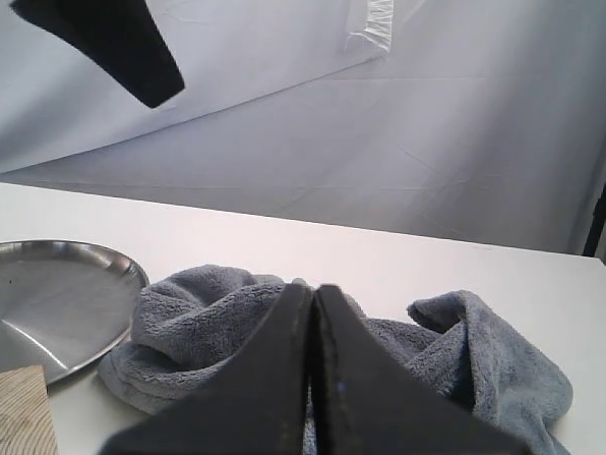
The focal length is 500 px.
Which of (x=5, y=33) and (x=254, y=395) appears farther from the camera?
(x=5, y=33)

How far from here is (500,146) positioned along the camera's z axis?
40.76 inches

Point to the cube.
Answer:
(17, 421)

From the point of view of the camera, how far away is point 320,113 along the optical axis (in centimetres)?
104.0

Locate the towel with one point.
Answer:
[234, 307]

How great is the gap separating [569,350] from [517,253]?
0.21 metres

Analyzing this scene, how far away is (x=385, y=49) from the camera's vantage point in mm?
978

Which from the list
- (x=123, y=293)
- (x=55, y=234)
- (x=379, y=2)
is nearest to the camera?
(x=123, y=293)

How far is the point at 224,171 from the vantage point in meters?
1.11

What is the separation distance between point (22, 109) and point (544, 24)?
41.83 inches

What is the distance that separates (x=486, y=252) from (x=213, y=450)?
686 millimetres

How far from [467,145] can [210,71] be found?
0.55m

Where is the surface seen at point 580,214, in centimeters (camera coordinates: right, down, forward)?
(59.4, -2.9, 108.3)

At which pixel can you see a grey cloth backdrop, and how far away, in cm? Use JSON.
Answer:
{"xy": [438, 116], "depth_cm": 102.2}

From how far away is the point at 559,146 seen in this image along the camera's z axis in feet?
3.36

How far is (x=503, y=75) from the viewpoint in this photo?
3.207 ft

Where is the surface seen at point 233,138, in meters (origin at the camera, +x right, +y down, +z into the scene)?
(-0.151, -0.192, 1.077)

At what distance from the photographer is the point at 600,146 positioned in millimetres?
1014

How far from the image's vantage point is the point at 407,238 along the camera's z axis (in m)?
0.71

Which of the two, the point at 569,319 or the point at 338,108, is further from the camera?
the point at 338,108
